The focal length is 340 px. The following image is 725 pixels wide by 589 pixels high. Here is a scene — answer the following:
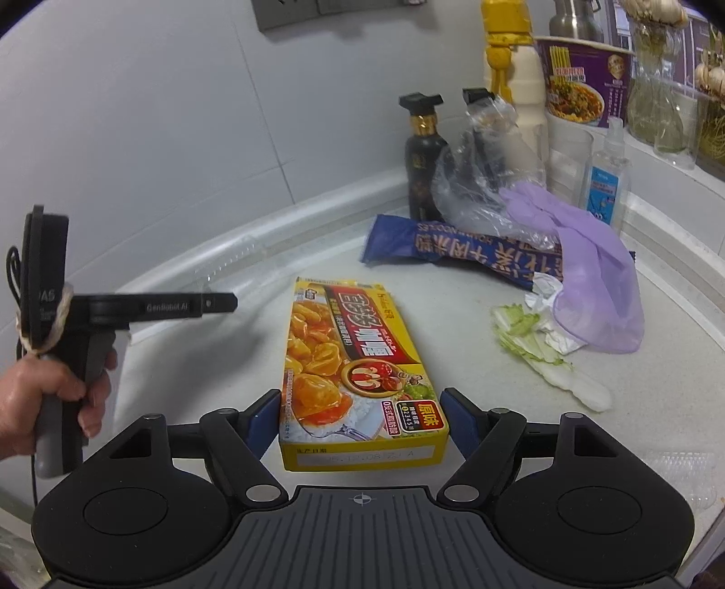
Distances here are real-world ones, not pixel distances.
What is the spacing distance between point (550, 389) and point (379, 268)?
0.193 meters

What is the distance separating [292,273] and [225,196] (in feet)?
0.359

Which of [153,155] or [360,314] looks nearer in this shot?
[360,314]

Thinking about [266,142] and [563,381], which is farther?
[266,142]

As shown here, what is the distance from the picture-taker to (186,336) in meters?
0.320

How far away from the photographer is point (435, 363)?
236 millimetres

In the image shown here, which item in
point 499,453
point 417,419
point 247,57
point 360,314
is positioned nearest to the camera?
point 499,453

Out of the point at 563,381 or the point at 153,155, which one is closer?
the point at 563,381

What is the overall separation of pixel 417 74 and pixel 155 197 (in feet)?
0.976

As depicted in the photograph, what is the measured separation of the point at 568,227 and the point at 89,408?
1.153 feet

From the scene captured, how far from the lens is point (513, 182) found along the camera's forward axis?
271 mm

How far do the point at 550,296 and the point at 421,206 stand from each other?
16.6cm

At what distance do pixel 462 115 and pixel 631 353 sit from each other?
0.299 metres

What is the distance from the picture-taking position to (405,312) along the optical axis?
0.908ft

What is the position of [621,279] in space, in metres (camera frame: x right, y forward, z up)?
(0.184, 0.192, 0.026)

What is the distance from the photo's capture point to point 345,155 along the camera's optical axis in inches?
12.74

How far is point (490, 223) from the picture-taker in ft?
0.818

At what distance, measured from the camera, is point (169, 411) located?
0.828ft

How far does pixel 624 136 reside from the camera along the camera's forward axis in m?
0.236

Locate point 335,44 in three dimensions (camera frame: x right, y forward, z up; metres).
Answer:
(-0.027, 0.246, 0.258)

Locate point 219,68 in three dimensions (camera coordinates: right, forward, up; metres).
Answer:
(-0.133, 0.228, 0.226)

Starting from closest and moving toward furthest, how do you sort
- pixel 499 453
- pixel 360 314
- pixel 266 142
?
pixel 499 453 → pixel 360 314 → pixel 266 142

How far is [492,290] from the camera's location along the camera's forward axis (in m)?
0.273
